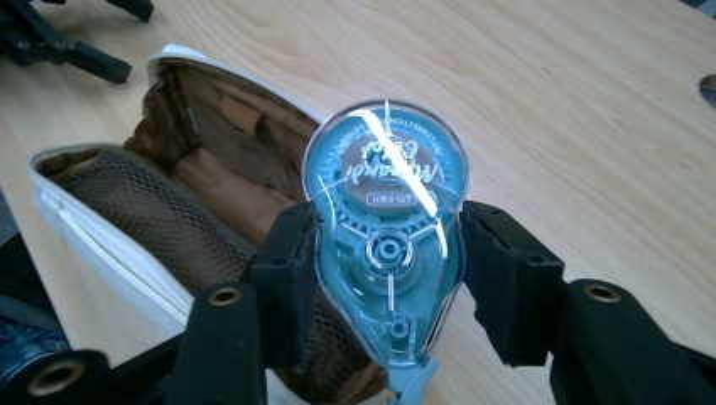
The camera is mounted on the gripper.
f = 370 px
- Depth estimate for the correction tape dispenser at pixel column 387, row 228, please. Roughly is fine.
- 9 centimeters
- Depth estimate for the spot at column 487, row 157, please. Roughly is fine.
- 29 centimeters
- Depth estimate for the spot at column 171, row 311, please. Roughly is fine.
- 15 centimeters
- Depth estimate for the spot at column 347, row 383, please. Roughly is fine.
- 17 centimeters
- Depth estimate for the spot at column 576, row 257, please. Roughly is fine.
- 25 centimeters
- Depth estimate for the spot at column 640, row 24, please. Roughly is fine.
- 36 centimeters
